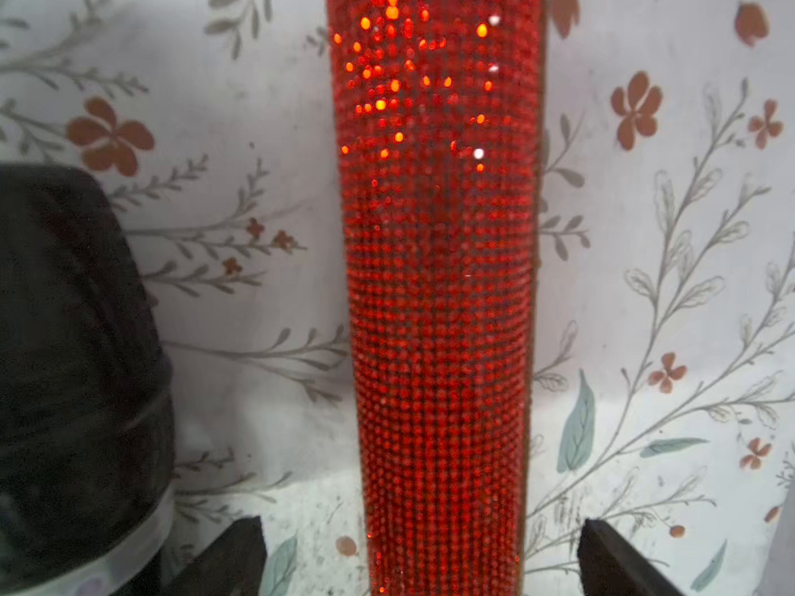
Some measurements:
[request] Work out how far the red glitter microphone at column 438, row 59 is from the camera's viewpoint. Use a full sentence.
[reply] The red glitter microphone at column 438, row 59 sits about 7.0 centimetres away.
[request] What two moves in the plane perpendicular to the gripper's axis would put the TCP in line with the red glitter microphone at column 438, row 59? Tell me briefly.
[reply] Approximately 0.2 centimetres right and 9.8 centimetres up.
